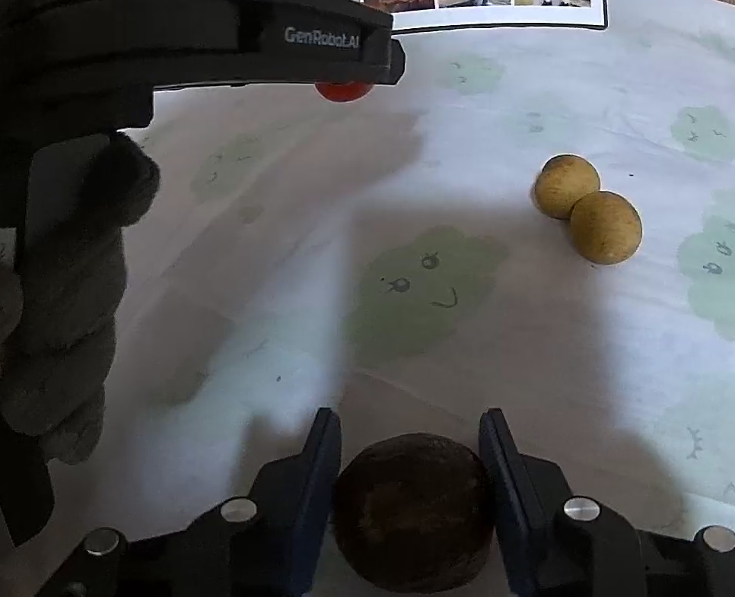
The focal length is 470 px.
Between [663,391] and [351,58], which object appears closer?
[351,58]

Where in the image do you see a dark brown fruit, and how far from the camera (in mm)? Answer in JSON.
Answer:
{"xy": [412, 510], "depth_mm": 90}

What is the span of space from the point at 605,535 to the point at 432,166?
7.22 inches

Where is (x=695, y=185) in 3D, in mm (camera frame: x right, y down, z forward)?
(149, -53, 172)

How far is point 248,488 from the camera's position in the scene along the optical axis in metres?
0.131

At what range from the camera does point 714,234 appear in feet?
0.501

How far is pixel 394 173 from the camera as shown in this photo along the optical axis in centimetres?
21.8

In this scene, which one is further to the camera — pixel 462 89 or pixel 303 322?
pixel 462 89

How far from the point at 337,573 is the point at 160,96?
439 mm

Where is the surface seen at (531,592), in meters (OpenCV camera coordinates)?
(0.026, 0.048, 0.061)

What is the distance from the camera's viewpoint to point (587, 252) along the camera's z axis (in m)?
0.154

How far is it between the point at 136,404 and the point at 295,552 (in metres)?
0.118

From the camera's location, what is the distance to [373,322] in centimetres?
16.2

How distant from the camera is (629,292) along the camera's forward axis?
14.6 centimetres

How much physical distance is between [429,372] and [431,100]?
186mm

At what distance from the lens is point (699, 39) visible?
0.284m

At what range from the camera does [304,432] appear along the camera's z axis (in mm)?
140

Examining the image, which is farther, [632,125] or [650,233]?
[632,125]
